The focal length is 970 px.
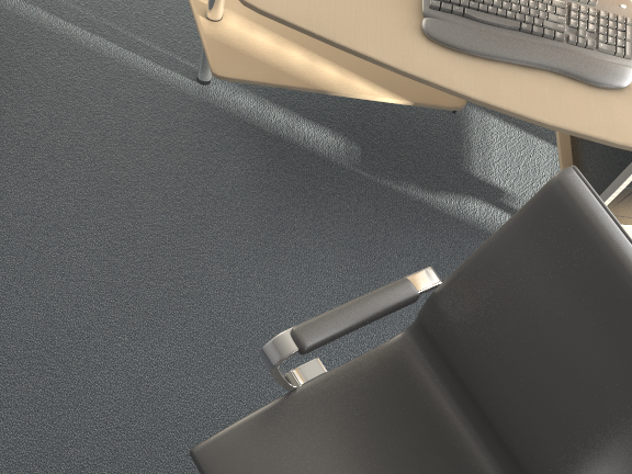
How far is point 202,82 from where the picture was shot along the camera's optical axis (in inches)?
107

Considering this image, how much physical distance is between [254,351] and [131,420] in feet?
1.13

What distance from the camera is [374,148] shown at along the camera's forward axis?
9.00 ft

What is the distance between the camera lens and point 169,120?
8.70 ft

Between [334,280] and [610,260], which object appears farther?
[334,280]

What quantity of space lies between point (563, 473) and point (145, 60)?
1.66 meters

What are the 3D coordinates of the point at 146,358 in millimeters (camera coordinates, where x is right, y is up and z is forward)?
(-410, -293, 2342)

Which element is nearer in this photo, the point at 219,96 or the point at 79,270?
the point at 79,270

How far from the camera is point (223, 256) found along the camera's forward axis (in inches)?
98.6

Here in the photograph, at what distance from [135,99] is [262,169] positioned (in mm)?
399

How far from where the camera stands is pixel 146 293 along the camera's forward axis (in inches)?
95.1

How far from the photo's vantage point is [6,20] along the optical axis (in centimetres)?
269

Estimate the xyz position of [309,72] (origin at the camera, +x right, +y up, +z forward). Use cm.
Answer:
(-2, 41, 247)

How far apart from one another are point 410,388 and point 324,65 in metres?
0.95

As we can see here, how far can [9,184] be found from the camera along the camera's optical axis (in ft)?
8.12

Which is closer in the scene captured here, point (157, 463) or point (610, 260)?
point (610, 260)

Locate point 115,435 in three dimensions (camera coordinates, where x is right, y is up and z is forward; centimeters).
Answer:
(-47, -46, 225)

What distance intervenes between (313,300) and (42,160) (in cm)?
79

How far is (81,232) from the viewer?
2456 millimetres

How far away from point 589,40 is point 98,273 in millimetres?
1276

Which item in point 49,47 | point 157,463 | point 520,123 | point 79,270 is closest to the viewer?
point 157,463

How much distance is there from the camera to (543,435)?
1.66 metres

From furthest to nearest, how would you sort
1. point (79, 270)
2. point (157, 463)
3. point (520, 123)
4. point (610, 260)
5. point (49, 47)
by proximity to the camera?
point (520, 123)
point (49, 47)
point (79, 270)
point (157, 463)
point (610, 260)
